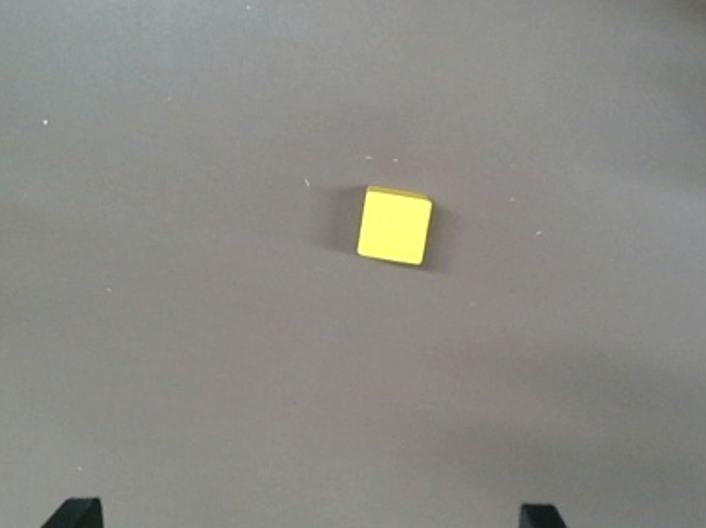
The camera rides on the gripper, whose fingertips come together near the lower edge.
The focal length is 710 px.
[INFO] side offset from the gripper to the yellow block at pixel (394, 223): 36 mm to the right
[INFO] forward end effector travel left to the yellow block at pixel (394, 223): 382 mm
